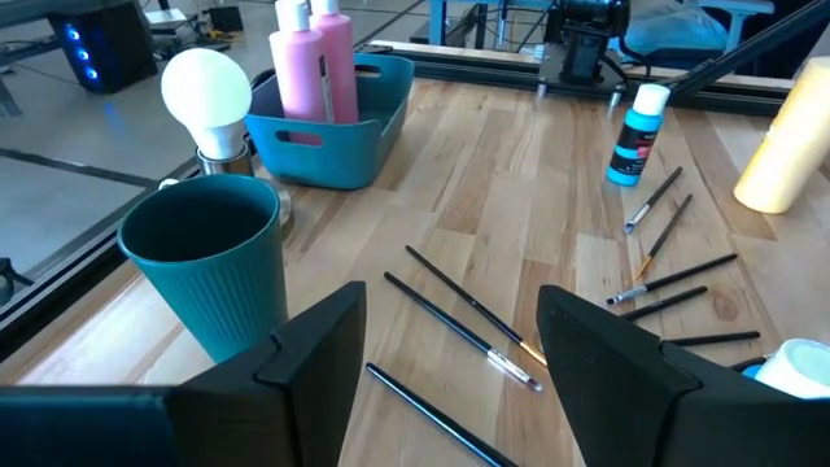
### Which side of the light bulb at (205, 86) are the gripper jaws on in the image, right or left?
right

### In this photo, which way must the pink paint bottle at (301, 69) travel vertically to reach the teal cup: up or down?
down

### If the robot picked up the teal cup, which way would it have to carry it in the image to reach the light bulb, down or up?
up

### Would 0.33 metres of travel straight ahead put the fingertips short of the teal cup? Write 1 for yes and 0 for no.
0

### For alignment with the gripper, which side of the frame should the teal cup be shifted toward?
right

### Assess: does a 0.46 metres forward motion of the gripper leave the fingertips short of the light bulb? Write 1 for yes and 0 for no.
0

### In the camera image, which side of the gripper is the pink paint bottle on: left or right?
left

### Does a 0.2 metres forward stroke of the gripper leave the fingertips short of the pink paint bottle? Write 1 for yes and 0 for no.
1

